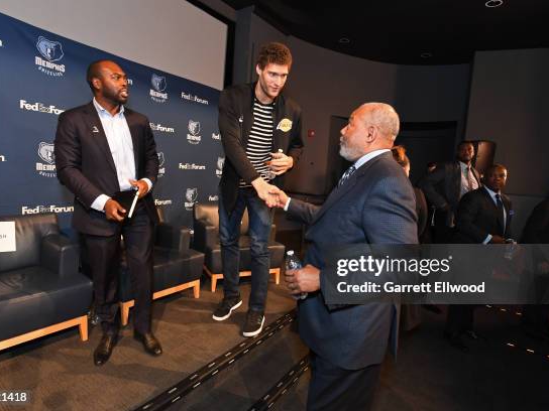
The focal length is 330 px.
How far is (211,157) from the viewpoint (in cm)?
490

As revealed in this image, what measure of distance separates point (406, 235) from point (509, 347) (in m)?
2.65

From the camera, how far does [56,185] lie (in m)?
3.09

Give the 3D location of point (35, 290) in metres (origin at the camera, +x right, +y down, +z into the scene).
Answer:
(-1.51, 0.54, 2.07)

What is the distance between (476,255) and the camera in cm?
277

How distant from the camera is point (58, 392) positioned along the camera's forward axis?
1.75m

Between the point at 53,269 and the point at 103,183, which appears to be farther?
the point at 53,269

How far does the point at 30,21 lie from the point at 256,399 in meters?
3.47

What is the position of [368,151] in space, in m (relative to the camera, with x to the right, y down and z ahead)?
(0.37, -0.21, 1.30)

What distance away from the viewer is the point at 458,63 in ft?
25.0

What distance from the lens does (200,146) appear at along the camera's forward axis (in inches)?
184

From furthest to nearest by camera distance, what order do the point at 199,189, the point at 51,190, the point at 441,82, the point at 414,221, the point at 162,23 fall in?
the point at 441,82
the point at 199,189
the point at 162,23
the point at 51,190
the point at 414,221

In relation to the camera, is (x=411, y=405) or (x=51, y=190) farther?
(x=51, y=190)

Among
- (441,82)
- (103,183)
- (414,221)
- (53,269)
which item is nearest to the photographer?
(414,221)

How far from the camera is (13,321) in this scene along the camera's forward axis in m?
1.93

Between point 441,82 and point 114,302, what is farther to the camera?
point 441,82

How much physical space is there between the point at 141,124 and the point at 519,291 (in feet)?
12.6

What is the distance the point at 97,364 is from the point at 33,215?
53.6 inches

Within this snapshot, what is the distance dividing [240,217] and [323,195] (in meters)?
5.73

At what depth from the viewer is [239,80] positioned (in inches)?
207

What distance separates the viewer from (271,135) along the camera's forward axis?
222 cm

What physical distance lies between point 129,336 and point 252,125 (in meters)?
1.75

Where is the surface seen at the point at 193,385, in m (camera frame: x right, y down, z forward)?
(-0.46, 1.02, 1.87)
